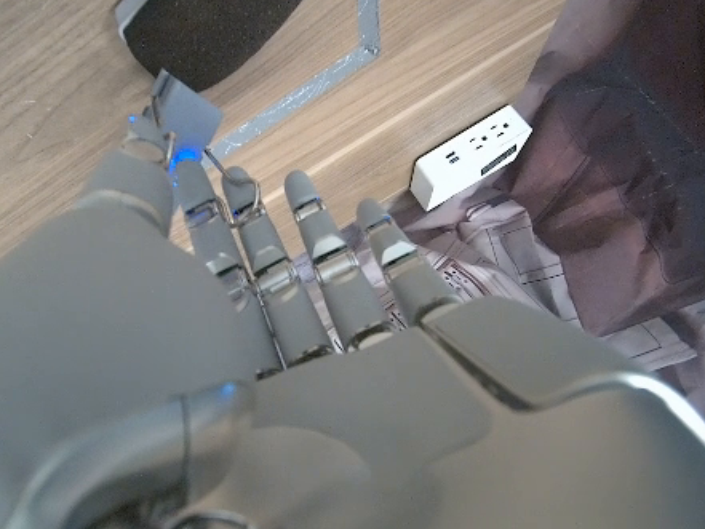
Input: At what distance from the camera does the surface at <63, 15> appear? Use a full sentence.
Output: The depth of the surface at <63, 15> is 0.159 m.
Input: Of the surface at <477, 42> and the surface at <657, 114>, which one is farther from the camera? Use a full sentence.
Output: Comparing the surface at <657, 114> with the surface at <477, 42>, the object at greater depth is the surface at <657, 114>.
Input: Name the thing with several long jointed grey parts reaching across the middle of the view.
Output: A robotic hand
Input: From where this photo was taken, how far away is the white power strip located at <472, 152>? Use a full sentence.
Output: The white power strip located at <472, 152> has a depth from the camera of 0.498 m.
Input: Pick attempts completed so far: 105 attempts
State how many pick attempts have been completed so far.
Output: 105 attempts
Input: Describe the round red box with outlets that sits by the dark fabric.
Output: The box with outlets is white and rectangular, not round and red.
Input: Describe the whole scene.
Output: A grey robotic hand with jointed fingers reaches over a wood-grain surface, with a blue glow near its fingertips. A white power strip sits beside crumpled dark and patterned fabric on the right. A shiny grey strip forms a corner on the wood, near a dark object at the top.
